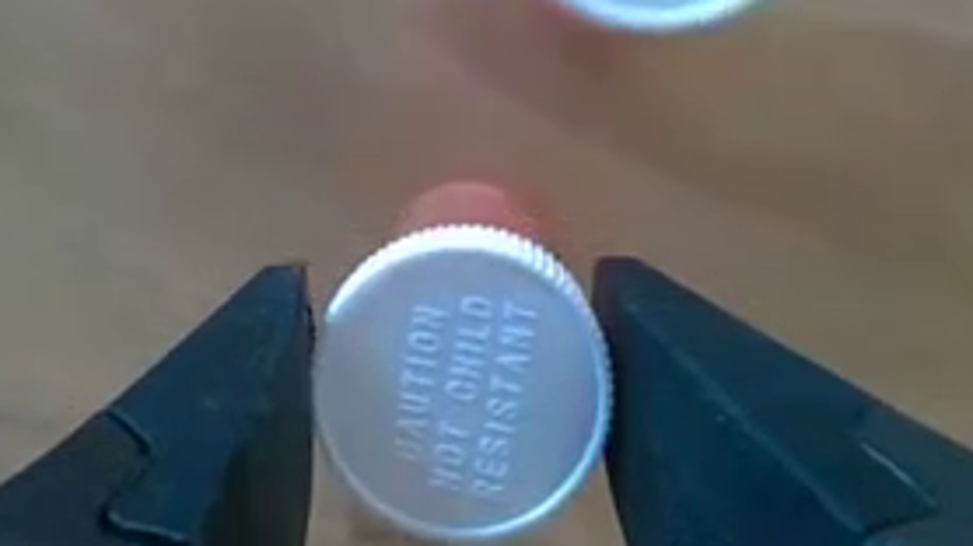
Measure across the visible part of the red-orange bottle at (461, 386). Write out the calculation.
True size ≈ 2.6 cm
Endpoints: (444, 226), (479, 539)
Apparent size = sqrt((479 - 444)^2 + (539 - 226)^2) = 315 px
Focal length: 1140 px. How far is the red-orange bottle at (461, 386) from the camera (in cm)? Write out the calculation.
Depth = focal length * true size / apparent size = 1140 * 2.6 / 315 = 9.4 cm
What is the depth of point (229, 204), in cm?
16.1
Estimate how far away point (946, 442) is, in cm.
7.0
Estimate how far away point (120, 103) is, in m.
0.162
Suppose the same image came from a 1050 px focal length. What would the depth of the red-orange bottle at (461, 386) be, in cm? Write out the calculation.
Depth = focal length * true size / apparent size = 1050 * 2.6 / 315 = 8.7 cm
